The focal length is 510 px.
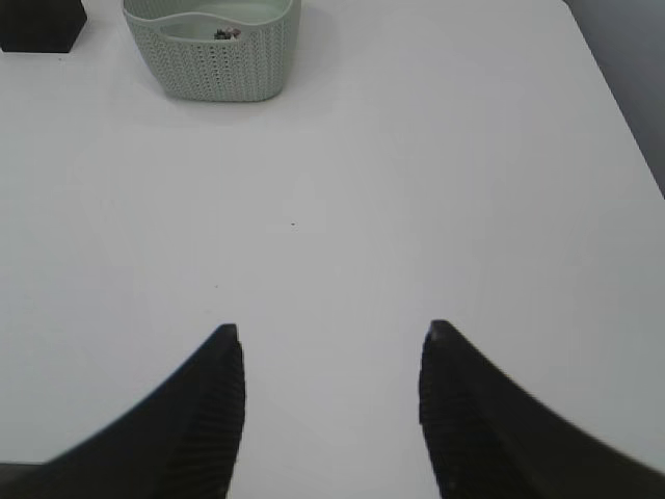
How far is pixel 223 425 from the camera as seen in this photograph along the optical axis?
9.8 cm

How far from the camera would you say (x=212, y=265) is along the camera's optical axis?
392mm

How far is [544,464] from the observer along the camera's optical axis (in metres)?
0.066

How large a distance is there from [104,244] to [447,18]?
17.92 inches

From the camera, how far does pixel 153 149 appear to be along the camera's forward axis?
1.521 ft

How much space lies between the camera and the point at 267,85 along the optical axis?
491 mm

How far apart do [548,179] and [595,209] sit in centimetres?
4.7

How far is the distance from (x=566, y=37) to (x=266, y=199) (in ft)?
1.328

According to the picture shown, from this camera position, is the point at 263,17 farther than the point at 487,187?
Yes

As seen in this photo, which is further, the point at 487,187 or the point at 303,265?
the point at 487,187

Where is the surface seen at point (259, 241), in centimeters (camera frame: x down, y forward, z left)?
(1.0, 40.6, 6.0)

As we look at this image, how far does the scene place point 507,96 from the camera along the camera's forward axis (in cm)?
52.1

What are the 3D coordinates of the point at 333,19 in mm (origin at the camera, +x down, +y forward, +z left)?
(-245, 597, 2)

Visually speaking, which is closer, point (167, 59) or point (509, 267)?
point (509, 267)

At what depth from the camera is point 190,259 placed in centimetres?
39.4

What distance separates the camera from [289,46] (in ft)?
1.571

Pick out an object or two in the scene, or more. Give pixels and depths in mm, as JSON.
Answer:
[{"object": "basket", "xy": [214, 46], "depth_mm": 440}]

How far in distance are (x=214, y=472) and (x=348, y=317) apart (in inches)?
10.95
